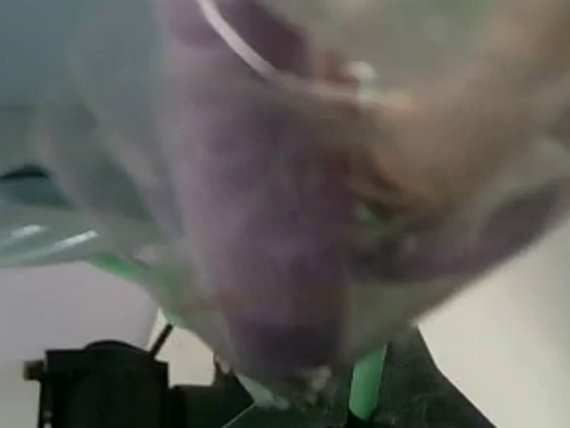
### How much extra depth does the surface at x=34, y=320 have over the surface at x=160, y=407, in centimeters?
35.1

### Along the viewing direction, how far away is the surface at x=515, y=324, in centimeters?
31.7

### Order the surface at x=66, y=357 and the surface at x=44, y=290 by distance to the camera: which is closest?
surface at x=66, y=357

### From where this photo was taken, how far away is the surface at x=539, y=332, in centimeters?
30.1

